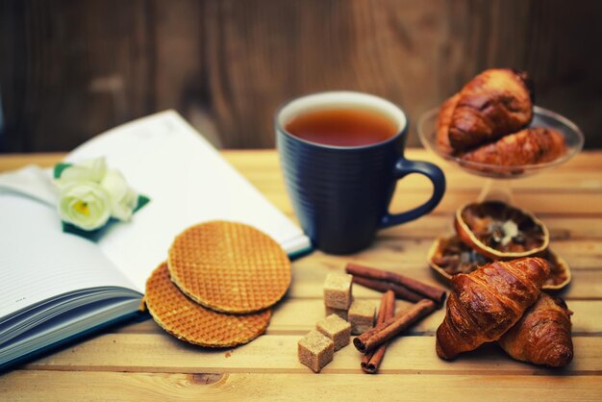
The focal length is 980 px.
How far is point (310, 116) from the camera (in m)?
0.697
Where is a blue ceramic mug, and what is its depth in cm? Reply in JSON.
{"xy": [348, 174], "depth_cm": 63.8}
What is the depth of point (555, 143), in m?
0.657
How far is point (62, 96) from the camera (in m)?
0.885
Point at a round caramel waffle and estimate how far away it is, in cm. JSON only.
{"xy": [198, 315], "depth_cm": 61.2}
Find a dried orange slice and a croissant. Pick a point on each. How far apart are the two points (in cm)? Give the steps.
Dried orange slice: pixel (469, 260), depth: about 65.2 cm
Croissant: pixel (489, 303), depth: about 56.5 cm
Offset across the image: about 2.0 cm
Depth offset = 65.2 - 56.5 = 8.7 cm
Total distance = sqrt(offset across the image^2 + depth offset^2) = sqrt(2.0^2 + 8.7^2) = 8.9 cm
